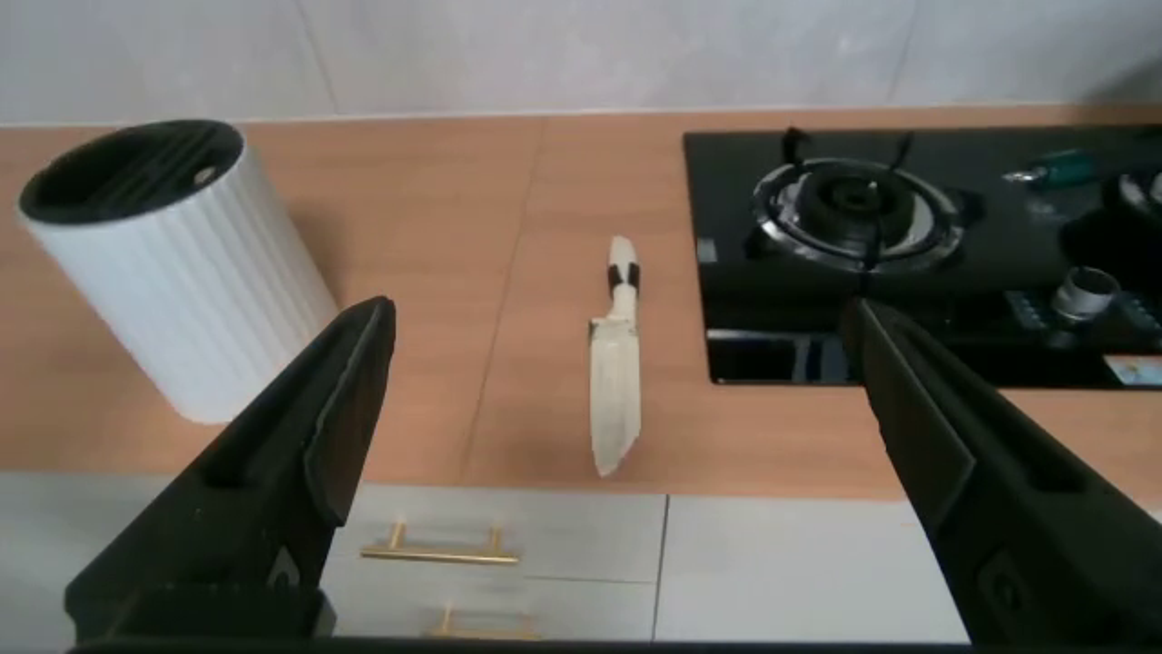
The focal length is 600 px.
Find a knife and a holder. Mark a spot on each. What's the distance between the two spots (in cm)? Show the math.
Knife: pixel (618, 371), depth ≈ 45.0 cm
Holder: pixel (173, 264), depth ≈ 38.6 cm
Offset in the image plane ≈ 30.5 cm
Depth offset = 45.0 − 38.6 = 6.4 cm
Straight-line distance = √(offset in the image plane² + depth offset²) = √(30.5² + 6.4²) = 31.2 cm
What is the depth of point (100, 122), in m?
0.890
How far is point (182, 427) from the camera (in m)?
0.457
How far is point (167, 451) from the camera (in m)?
0.444
